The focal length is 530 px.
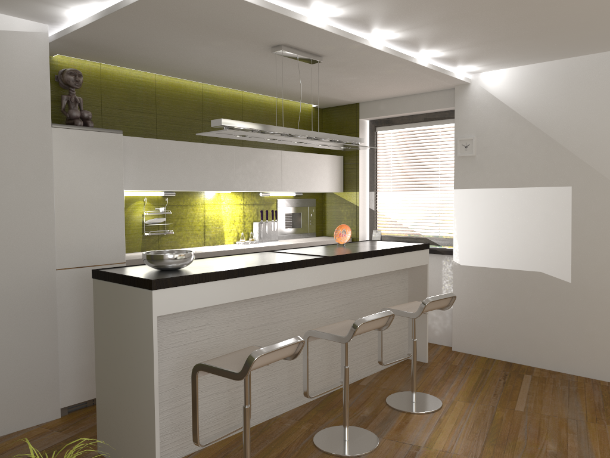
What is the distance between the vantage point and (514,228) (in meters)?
4.92

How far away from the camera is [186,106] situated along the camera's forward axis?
5.05m

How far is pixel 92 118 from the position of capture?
4.36 metres

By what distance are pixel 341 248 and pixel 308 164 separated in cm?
164

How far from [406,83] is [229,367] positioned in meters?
3.58

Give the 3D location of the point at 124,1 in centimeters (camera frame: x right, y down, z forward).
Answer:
(-104, -131, 305)

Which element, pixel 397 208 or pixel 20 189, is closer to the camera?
pixel 20 189

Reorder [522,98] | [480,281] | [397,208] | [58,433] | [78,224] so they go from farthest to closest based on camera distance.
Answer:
[397,208]
[480,281]
[522,98]
[78,224]
[58,433]

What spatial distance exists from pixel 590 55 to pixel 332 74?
7.15 ft

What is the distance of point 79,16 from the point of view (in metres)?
3.47

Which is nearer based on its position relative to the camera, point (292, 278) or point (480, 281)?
point (292, 278)

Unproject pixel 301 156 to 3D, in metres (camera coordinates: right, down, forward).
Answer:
(-0.04, -0.79, 5.79)

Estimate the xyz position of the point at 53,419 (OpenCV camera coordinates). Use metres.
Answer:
(-1.78, 1.35, 3.74)

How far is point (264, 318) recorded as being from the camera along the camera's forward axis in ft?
12.0

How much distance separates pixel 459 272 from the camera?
531 cm

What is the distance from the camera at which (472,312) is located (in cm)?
524

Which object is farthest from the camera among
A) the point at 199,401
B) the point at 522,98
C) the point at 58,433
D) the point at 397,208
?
the point at 397,208

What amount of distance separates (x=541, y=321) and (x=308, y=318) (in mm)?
2262

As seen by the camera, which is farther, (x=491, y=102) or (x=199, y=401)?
(x=491, y=102)

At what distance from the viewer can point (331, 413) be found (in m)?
3.83

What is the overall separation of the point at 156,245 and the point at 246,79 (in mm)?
1752

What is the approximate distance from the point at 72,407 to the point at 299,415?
1687 mm

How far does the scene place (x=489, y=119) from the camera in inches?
198
